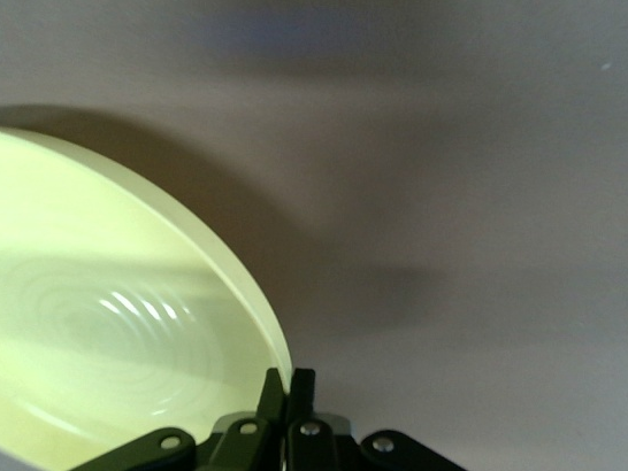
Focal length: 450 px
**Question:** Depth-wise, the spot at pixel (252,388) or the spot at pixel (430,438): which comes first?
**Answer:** the spot at pixel (252,388)

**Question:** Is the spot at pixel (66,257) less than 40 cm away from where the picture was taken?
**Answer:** yes

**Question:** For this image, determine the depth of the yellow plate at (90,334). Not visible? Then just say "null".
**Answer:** approx. 17.8 cm

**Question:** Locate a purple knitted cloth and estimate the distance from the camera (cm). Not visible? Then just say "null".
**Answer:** null

